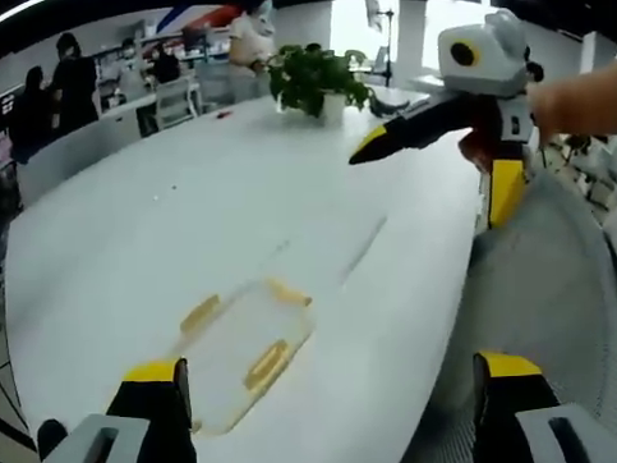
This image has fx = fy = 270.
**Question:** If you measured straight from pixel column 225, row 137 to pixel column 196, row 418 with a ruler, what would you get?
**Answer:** Roughly 0.811 meters

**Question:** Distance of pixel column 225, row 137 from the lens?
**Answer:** Roughly 0.829 meters

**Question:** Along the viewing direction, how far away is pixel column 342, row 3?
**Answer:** Roughly 4.228 meters

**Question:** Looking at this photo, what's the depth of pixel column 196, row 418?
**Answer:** Roughly 0.199 meters

